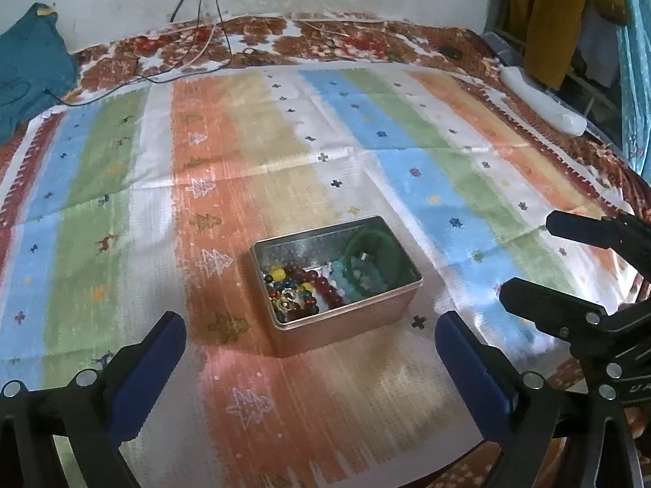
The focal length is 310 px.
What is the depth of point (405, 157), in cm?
49.9
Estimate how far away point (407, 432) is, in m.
0.211
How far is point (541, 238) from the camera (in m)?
0.409
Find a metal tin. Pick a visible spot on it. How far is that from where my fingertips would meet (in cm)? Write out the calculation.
Where the fingertips would meet: at (309, 310), depth ≈ 13.1 cm
Metal tin: at (311, 248), depth ≈ 31.6 cm
Ahead = object depth − fingertip depth = 31.6 − 13.1 = 18.5 cm
Right of the fingertips ≈ 0.2 cm
Down from the fingertips ≈ -1.5 cm
Total distance = √(ahead² + right² + down²) = √(18.5² + 0.2² + (-1.5)²) = 18.6 cm
